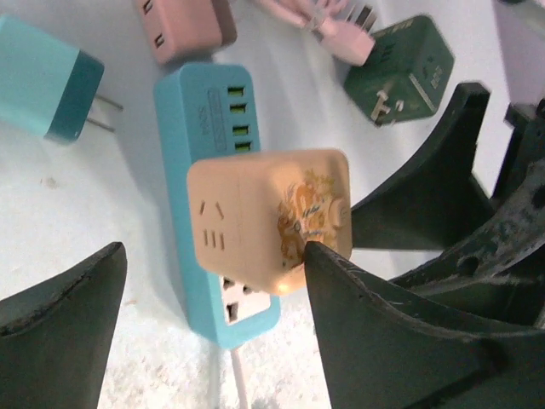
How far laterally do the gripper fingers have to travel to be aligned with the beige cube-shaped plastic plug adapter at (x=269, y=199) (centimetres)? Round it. 2 cm right
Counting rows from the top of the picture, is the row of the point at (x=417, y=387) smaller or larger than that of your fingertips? larger
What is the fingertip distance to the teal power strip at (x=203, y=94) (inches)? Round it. 4 in
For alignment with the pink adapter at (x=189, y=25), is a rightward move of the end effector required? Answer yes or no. no
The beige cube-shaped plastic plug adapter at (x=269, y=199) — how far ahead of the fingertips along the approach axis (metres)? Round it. 0.01 m
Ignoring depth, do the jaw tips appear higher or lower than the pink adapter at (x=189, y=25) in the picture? lower
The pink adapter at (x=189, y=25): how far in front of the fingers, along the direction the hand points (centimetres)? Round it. 12 cm
